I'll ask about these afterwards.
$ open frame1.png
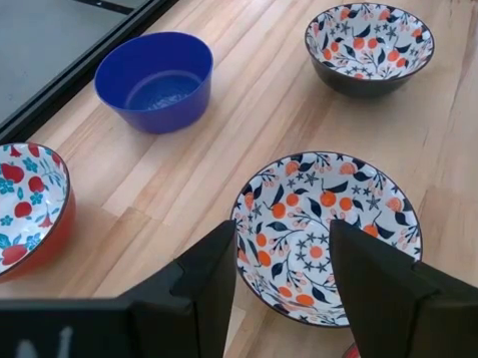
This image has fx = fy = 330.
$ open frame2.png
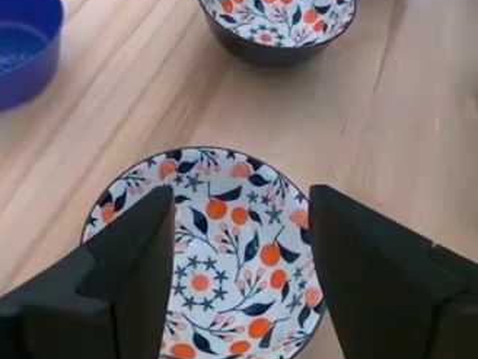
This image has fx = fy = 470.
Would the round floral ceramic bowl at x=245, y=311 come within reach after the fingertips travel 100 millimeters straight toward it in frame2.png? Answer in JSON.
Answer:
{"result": false}
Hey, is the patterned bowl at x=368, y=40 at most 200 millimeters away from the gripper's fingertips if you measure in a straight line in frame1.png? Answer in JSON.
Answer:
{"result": false}
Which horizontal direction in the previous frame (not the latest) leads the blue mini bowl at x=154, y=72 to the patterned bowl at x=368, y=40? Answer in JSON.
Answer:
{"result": "right"}
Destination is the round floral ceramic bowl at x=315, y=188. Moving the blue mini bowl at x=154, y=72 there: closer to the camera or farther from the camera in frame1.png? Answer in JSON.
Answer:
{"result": "closer"}
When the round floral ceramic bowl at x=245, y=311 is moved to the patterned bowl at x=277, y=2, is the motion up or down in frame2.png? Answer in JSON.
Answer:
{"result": "up"}
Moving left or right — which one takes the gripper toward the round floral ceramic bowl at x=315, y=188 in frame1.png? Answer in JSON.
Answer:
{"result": "right"}
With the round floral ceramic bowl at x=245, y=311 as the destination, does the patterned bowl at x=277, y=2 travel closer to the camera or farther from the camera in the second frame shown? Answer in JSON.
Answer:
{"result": "closer"}
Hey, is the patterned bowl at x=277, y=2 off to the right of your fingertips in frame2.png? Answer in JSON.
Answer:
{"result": true}
